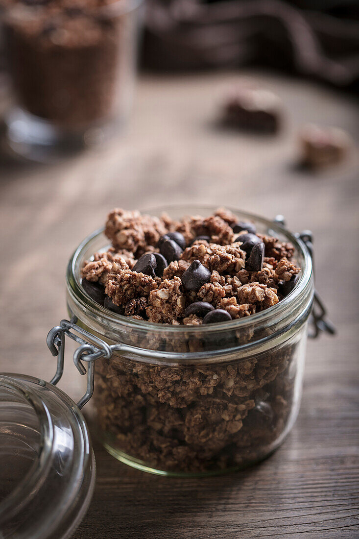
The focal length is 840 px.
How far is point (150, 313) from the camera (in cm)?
33.4
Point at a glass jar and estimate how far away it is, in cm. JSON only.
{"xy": [196, 375], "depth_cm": 33.2}
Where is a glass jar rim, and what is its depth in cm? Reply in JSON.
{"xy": [208, 327], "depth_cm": 32.2}
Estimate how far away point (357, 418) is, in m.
0.400
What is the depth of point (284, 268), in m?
0.353
